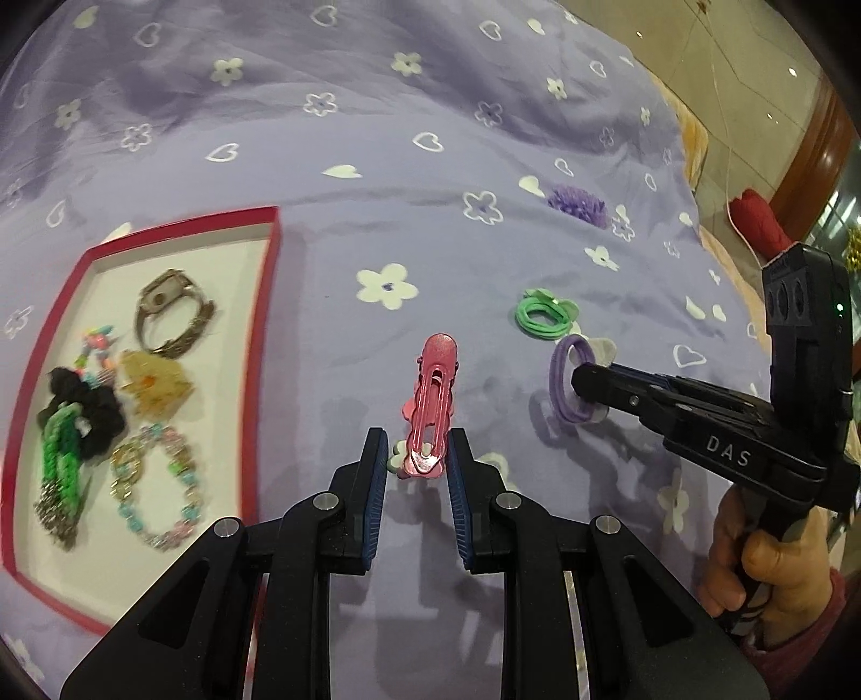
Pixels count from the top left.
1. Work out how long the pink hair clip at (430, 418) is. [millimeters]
57 millimetres
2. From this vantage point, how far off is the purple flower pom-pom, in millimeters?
329 millimetres
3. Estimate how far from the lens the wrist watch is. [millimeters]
186 millimetres
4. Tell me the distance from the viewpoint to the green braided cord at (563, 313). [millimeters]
235 millimetres
